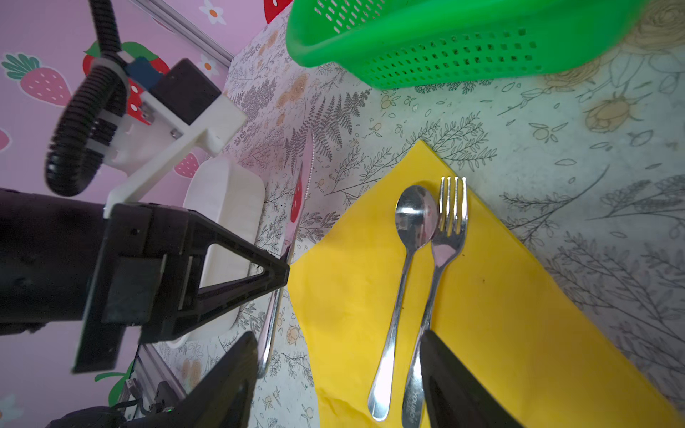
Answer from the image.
the napkin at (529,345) offset from fingertips (cm; use signs: + is left and up and forward): (-10.5, -3.4, +2.2)
measured fingertip distance to the spoon (cm): 11.6
